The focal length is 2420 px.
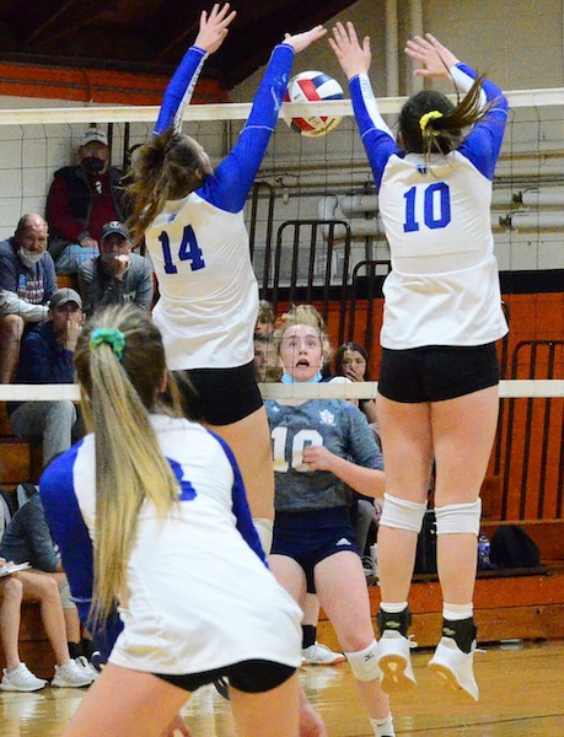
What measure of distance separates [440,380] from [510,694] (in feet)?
13.2

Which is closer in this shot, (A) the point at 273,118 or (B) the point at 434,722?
(A) the point at 273,118

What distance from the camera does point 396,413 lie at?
778cm

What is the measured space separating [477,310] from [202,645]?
3.04 m

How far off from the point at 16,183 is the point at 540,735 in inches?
461

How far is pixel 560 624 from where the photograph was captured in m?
14.8

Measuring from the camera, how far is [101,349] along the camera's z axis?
511 cm

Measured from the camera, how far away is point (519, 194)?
19803 millimetres

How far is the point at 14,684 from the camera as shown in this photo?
39.9ft

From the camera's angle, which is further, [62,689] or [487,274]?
[62,689]

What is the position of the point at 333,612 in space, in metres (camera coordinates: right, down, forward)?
(0.18, 0.87, 8.65)

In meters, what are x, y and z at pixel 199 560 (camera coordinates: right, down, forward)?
(-0.16, 0.38, 4.80)

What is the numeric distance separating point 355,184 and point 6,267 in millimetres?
6366

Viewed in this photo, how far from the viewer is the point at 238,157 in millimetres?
7868

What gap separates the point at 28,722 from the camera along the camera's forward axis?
10641mm

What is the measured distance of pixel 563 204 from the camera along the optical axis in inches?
770

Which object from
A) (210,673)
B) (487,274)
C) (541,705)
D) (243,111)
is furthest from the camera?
(541,705)

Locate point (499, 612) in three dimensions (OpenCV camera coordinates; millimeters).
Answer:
(1312, 1471, 14583)

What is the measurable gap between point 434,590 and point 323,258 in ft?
21.2

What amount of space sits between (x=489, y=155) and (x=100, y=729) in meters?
3.47

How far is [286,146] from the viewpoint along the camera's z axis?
22.0 m

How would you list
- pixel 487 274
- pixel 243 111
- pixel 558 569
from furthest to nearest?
pixel 558 569
pixel 243 111
pixel 487 274

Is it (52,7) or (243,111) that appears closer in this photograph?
(243,111)
